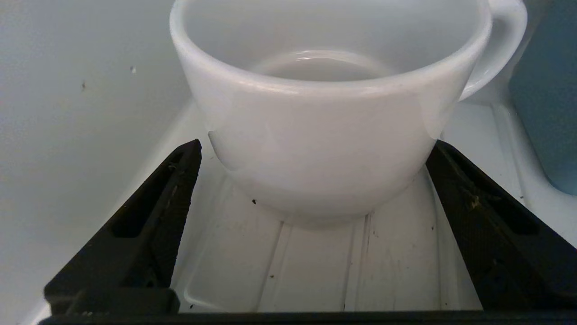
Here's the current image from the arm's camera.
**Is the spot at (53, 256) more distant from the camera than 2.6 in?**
yes

